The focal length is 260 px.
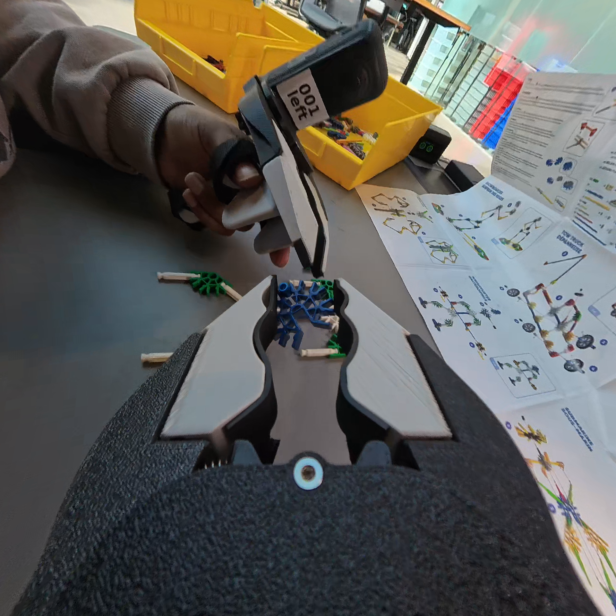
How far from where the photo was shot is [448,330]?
29.2 centimetres

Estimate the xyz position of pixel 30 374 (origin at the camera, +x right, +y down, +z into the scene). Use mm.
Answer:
(-166, 40, 155)

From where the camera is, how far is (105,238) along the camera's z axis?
8.82 inches

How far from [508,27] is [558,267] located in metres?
5.527

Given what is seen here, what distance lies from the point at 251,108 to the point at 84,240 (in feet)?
0.578

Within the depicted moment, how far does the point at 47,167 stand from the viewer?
9.76 inches

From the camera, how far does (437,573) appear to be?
40 mm

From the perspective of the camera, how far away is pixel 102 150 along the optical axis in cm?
22.3

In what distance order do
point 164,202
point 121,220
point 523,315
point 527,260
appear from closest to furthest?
point 121,220
point 164,202
point 523,315
point 527,260

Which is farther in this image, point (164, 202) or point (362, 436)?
point (164, 202)

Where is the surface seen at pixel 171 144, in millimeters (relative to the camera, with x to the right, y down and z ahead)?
(-109, -130, 206)

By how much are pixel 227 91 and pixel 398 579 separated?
21.30 inches

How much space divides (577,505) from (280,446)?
25.7 cm

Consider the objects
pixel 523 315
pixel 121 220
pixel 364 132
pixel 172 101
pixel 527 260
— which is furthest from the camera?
pixel 364 132

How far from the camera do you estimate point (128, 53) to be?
201 millimetres

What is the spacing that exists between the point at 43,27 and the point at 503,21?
5.865 m

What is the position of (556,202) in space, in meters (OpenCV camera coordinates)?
(0.336, -0.142, 0.350)

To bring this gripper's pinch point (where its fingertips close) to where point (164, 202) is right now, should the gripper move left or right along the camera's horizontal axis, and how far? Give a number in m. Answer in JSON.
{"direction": "left", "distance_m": 0.150}

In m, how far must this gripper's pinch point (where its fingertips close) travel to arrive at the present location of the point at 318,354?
0.084

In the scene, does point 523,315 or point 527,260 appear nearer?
point 523,315

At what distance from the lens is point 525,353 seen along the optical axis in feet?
1.013

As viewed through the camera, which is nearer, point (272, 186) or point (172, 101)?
point (272, 186)

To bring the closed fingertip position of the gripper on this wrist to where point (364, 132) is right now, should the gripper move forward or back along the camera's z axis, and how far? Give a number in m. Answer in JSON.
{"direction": "forward", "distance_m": 0.405}

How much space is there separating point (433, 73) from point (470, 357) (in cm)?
645.4

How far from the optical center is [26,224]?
20.8 cm

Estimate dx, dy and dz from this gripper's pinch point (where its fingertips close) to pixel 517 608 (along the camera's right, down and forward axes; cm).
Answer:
(3.0, 5.8, -11.5)

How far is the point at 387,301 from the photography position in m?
0.289
